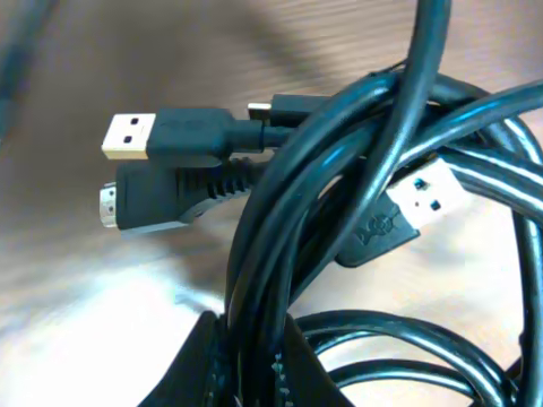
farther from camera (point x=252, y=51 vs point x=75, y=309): Point x=252, y=51
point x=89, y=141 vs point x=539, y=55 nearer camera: Point x=89, y=141
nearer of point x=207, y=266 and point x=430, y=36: Point x=430, y=36
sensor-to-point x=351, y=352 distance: 20.5 centimeters
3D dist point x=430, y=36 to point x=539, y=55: 24.8 centimeters
